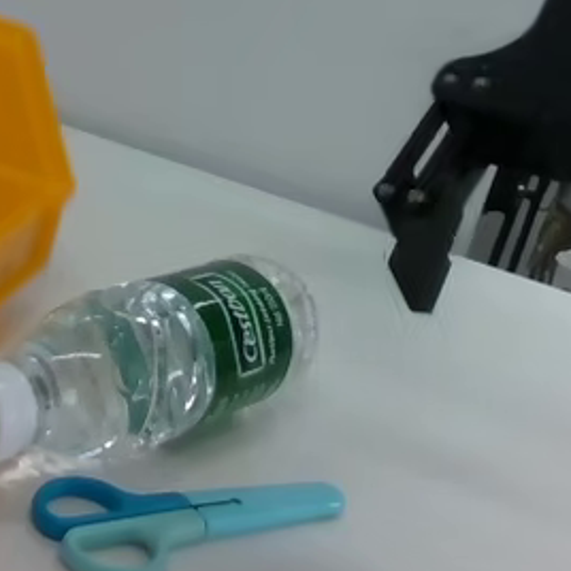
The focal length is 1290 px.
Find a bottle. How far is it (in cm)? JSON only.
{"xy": [135, 361], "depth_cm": 45.1}
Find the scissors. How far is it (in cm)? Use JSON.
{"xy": [165, 520], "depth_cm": 43.1}
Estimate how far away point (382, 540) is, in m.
0.469
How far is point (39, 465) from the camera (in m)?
0.456
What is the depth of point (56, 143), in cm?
55.1
